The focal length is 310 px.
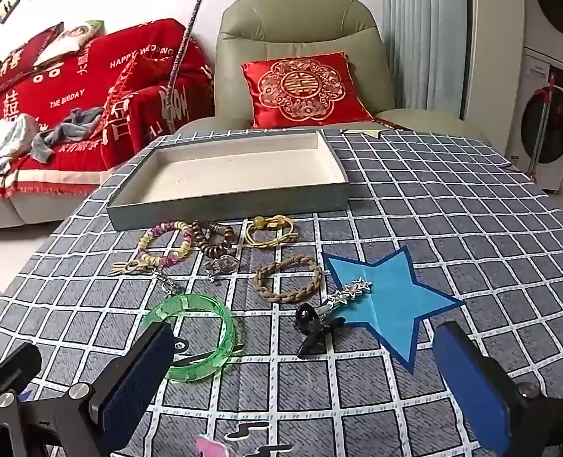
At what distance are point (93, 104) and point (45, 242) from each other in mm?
1512

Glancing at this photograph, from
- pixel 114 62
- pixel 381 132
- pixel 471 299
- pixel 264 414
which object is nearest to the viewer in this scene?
pixel 264 414

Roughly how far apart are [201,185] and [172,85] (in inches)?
25.59

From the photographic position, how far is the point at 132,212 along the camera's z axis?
0.333m

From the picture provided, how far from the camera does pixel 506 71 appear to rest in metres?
0.875

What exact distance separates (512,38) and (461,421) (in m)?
1.369

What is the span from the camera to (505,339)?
184 millimetres

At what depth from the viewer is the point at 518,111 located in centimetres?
118.2

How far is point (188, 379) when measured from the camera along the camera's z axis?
185 millimetres

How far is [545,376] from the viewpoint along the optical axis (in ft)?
0.481

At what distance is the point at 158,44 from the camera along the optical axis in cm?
134.7

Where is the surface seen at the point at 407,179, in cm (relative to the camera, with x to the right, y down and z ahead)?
(18.0, -7.1, 41.1)

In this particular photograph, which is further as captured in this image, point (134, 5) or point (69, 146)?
point (134, 5)

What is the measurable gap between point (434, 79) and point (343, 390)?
122.3 centimetres

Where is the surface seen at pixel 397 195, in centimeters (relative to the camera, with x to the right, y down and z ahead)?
(14.9, -4.4, 37.5)

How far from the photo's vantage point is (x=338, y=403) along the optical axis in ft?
0.547

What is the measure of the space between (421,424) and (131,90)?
1331 millimetres

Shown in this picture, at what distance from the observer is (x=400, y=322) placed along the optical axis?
0.709ft

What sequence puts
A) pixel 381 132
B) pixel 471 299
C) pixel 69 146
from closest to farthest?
pixel 471 299 → pixel 381 132 → pixel 69 146

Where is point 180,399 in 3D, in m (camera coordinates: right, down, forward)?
(-0.069, 0.113, 0.174)

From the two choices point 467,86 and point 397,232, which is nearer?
point 397,232

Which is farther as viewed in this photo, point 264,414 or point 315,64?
point 315,64

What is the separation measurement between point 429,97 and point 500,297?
1.123 meters
